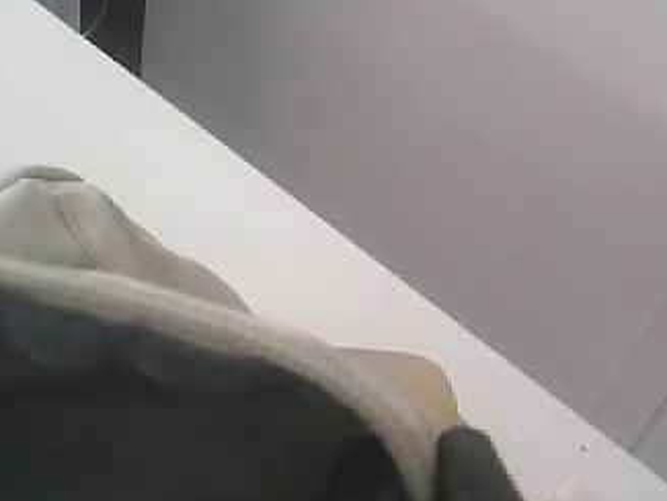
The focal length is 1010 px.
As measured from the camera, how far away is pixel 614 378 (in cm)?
96.5

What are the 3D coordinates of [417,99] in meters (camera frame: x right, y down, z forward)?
(0.084, -0.151, 1.004)

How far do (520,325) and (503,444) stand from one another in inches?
23.40

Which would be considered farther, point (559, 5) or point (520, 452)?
point (559, 5)

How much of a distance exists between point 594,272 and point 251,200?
0.478 metres

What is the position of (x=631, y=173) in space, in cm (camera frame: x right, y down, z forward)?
(25.3, -6.6, 84.2)

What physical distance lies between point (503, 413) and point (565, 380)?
1.909 ft

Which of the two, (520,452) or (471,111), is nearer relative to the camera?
(520,452)

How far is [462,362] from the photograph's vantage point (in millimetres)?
481

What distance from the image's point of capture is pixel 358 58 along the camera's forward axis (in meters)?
1.044

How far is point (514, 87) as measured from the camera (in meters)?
0.900

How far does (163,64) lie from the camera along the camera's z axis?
4.407 ft

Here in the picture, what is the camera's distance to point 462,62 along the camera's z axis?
0.934 m

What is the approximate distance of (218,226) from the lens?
1.720 feet

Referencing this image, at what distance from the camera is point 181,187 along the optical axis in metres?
0.543

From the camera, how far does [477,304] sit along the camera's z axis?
1.071m

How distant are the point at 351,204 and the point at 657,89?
0.451 metres

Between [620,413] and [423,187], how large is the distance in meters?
0.304

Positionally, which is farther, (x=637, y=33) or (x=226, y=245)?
(x=637, y=33)

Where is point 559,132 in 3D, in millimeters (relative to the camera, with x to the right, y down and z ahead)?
(200, -105, 883)

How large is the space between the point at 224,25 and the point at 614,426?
0.633 meters
